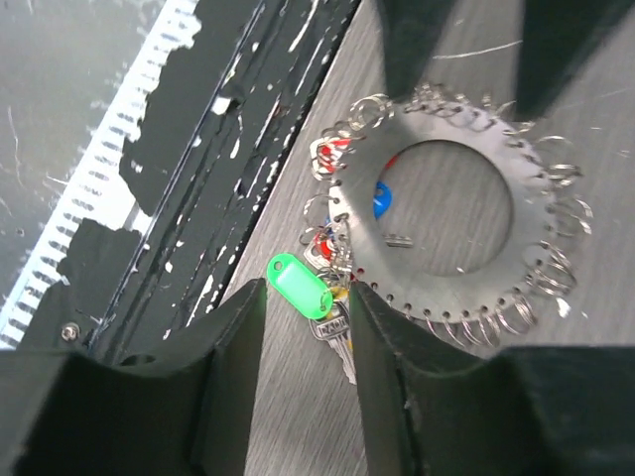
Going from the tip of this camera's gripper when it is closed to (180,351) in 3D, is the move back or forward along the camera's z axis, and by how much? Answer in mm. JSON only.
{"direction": "back", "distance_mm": 69}

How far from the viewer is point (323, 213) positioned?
9.82 inches

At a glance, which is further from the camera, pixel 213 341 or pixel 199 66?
pixel 199 66

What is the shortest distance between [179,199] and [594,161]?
0.878 ft

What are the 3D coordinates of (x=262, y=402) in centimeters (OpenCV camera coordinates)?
(-3.0, 9.6, 23.4)

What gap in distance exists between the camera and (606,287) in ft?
0.758

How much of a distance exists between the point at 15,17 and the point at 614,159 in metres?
0.427

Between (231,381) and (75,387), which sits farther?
(231,381)

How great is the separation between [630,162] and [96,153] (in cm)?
34.8

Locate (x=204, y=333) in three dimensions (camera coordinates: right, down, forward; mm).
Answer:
(-25, 22, 92)

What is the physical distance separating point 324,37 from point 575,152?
182 millimetres

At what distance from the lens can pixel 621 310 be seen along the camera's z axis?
228 millimetres

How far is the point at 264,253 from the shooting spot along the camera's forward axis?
0.248 m

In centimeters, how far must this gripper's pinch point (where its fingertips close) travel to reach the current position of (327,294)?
8.4

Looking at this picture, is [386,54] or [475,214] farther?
[475,214]

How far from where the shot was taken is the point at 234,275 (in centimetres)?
24.7

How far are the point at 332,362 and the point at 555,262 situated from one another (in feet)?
0.486

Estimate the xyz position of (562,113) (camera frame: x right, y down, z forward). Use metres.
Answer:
(0.162, -0.083, 0.250)

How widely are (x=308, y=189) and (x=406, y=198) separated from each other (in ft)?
0.206

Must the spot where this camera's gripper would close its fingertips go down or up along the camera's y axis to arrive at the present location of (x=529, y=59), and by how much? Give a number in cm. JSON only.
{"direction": "up", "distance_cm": 8.9}

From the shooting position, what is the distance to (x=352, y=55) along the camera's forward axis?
0.265m

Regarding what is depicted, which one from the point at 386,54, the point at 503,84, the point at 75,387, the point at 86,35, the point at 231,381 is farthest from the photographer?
the point at 86,35

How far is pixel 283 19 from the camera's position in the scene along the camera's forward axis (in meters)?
0.273

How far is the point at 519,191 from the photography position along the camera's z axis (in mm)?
242

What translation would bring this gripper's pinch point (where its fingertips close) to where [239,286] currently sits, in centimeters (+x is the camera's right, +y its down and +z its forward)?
(-4.3, 1.0, 9.6)

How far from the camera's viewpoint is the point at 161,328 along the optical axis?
0.801 ft

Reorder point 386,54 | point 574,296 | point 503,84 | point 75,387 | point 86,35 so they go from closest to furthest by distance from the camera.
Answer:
point 75,387 < point 386,54 < point 574,296 < point 503,84 < point 86,35
